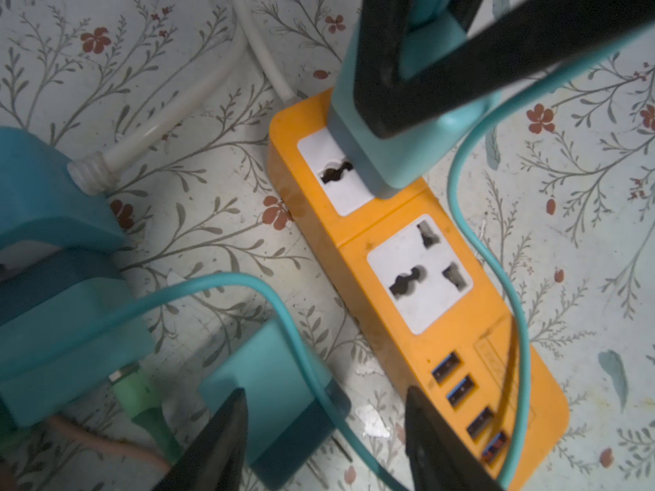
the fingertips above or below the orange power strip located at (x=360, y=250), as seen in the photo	below
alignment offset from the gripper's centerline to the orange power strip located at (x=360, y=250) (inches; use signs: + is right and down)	+0.5, -1.5
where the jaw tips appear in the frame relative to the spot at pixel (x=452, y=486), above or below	above
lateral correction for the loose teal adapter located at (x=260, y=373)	left
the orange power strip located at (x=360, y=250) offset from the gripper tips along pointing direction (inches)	1.2
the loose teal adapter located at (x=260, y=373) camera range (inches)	3.9
